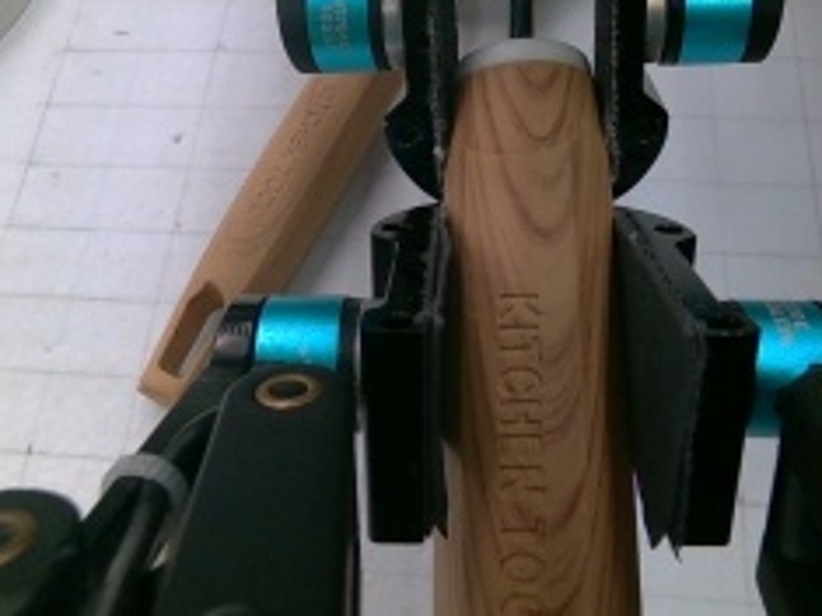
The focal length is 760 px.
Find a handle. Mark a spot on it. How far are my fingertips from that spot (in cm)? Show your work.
Where the fingertips would meet: pixel (520, 276), depth ≈ 11.2 cm
Handle: pixel (330, 124), depth ≈ 19.0 cm
Ahead = object depth - fingertip depth = 19.0 - 11.2 = 7.8 cm
Right of the fingertips ≈ -4.0 cm
Down from the fingertips ≈ -3.3 cm
Total distance = √(ahead² + right² + down²) = √(7.8² + (-4.0)² + (-3.3)²) = 9.4 cm
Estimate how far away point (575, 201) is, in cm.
8.4
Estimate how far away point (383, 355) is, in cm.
6.8
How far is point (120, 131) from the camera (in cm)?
21.6
